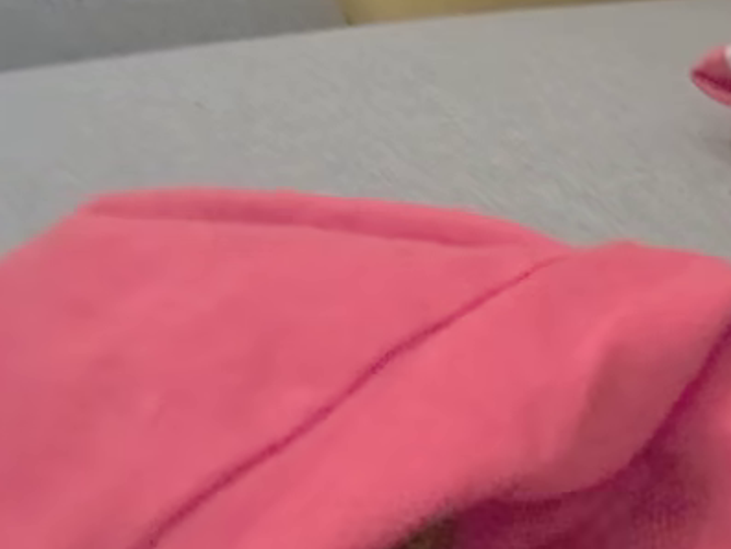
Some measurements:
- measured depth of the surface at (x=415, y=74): 357 millimeters
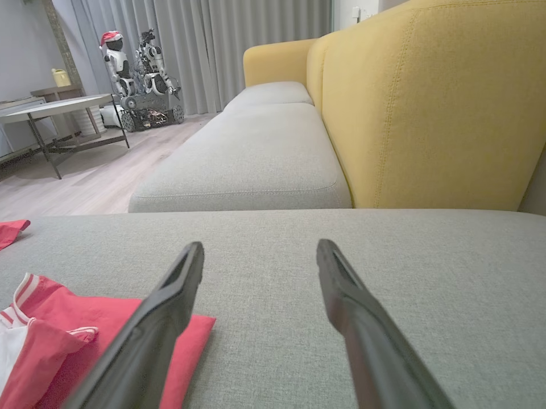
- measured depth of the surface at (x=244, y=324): 261 millimeters
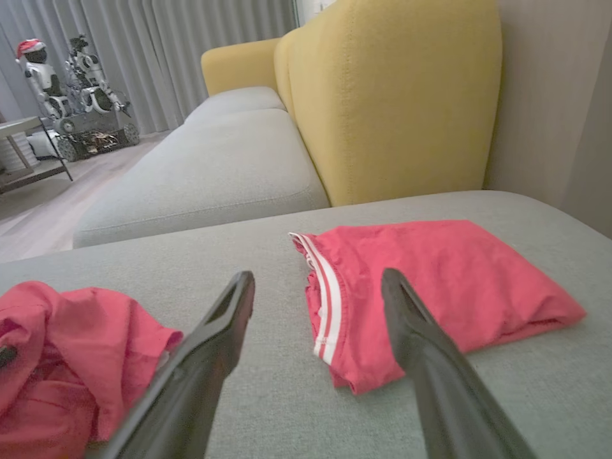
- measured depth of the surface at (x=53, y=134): 2992 millimeters
